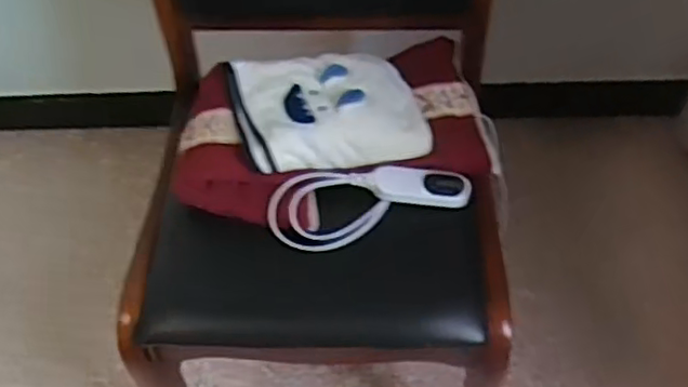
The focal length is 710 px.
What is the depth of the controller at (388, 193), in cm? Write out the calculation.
Opposite edges: (266, 216), (470, 198)
Physical size ≈ 24.5 cm
Size in pixels = √((470 − 266)² + (216 − 198)²) = 205 px
Depth = focal length × physical size / size in pixels = 710 × 24.5 / 205 = 84.9 cm
